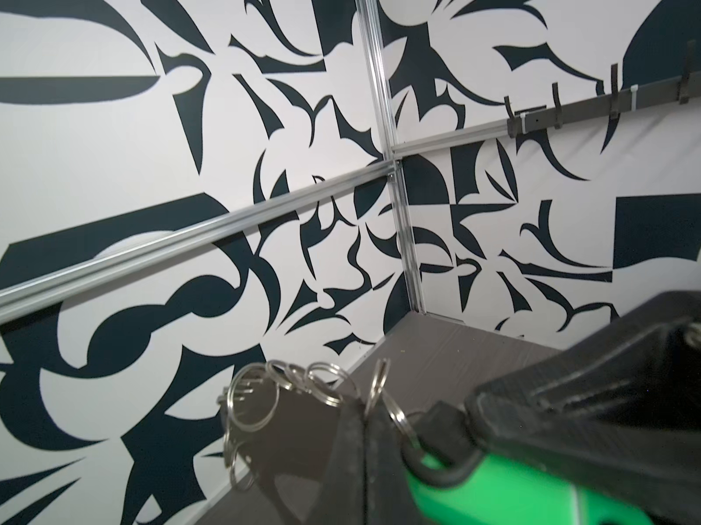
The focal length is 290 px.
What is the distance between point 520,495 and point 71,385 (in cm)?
55.0

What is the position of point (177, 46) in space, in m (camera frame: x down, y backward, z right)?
(-0.312, -0.450, -0.265)

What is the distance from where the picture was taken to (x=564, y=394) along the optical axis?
0.079 meters

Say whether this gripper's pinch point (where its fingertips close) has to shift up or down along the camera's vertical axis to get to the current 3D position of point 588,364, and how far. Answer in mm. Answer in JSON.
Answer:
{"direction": "up", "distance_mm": 21}

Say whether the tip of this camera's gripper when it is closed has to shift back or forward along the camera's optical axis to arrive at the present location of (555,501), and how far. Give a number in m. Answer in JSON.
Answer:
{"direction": "back", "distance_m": 0.033}

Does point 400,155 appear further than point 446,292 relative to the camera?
No

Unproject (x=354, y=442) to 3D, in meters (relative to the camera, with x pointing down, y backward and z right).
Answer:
(0.043, -0.078, 0.001)

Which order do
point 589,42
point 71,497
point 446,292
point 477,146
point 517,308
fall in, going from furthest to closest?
point 446,292, point 517,308, point 477,146, point 589,42, point 71,497

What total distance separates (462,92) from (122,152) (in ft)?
2.096

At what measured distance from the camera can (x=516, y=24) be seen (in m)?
0.518

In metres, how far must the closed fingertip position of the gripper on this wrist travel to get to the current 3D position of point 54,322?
0.489

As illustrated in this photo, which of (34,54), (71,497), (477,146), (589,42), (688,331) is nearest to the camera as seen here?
(688,331)

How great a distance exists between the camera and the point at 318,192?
2.050 ft

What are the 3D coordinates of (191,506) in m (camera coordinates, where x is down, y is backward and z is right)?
(0.389, -0.528, -0.270)

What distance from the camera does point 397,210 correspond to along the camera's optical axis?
2.777 ft

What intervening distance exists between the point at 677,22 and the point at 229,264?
775 mm

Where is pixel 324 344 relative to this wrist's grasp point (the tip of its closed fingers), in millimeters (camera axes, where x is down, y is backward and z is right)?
(136, -621, -62)

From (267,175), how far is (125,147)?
0.220 m

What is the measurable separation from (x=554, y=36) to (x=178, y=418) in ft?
2.919

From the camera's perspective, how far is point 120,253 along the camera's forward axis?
17.01 inches

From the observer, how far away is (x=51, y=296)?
1.214 feet

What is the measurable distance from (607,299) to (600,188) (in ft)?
0.701

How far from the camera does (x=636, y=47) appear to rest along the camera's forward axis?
42.4 cm

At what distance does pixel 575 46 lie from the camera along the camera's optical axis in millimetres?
473

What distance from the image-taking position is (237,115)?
0.523 meters

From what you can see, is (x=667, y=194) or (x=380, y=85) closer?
(x=667, y=194)

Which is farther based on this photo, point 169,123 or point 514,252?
point 514,252
